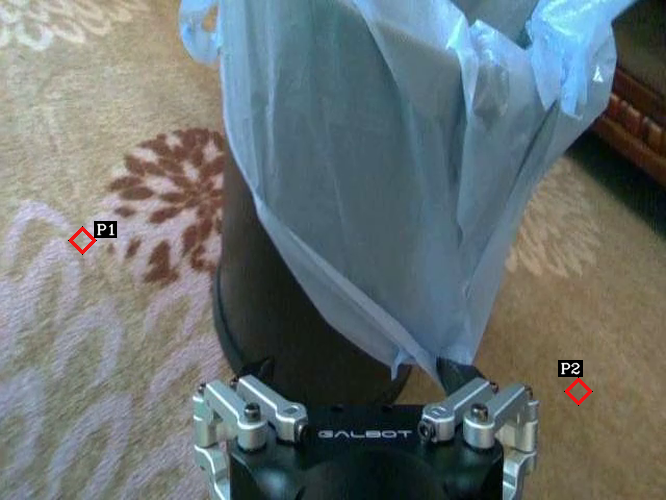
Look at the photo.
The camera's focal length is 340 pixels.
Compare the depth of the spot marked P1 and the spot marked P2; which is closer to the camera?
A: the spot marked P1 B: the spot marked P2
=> A
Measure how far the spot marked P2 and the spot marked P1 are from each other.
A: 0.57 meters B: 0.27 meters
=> A
